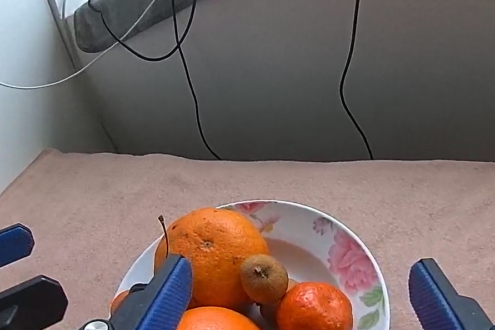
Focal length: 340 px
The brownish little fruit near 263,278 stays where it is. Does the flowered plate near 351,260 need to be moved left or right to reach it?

left

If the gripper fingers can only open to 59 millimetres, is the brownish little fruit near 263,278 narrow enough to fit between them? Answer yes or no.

yes

